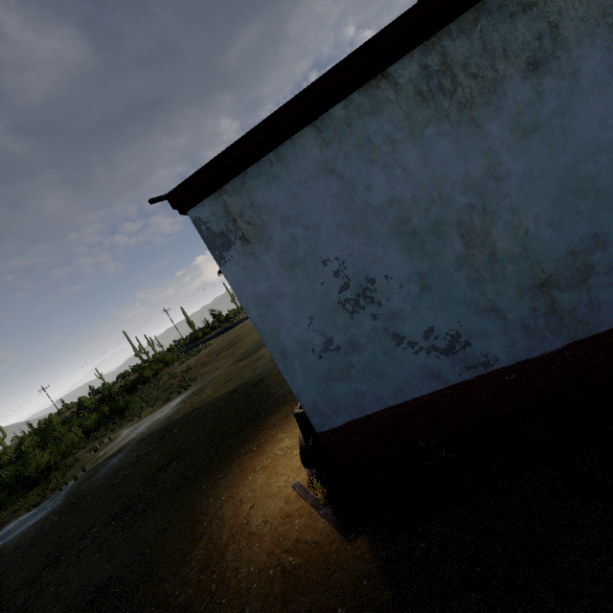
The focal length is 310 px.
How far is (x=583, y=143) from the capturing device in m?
2.65

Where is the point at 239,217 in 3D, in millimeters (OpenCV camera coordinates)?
(-751, -999, 3457)

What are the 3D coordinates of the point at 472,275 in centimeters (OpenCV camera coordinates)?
(168, -32, 311)

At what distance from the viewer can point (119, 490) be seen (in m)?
9.27

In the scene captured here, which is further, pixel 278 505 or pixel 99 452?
pixel 99 452

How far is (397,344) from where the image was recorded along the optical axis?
11.3 ft

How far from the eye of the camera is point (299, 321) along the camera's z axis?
11.9 feet

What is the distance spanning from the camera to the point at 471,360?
131 inches

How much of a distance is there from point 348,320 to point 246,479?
398cm

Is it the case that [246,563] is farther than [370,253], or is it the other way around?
[246,563]

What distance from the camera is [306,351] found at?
3715 millimetres

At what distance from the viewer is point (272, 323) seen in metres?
3.71

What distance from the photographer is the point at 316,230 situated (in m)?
3.32

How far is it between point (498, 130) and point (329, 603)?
462cm

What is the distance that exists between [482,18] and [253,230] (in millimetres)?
2745

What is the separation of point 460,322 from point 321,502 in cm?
290

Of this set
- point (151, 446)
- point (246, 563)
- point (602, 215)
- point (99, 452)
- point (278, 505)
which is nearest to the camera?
point (602, 215)

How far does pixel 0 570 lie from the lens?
853 centimetres

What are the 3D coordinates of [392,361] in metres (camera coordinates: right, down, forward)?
(0.98, 0.63, 3.52)

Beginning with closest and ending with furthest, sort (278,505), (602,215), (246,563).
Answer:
(602,215)
(246,563)
(278,505)

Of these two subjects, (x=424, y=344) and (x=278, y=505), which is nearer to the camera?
(x=424, y=344)

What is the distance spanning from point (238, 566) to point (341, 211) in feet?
14.6

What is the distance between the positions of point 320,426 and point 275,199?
2.83 metres
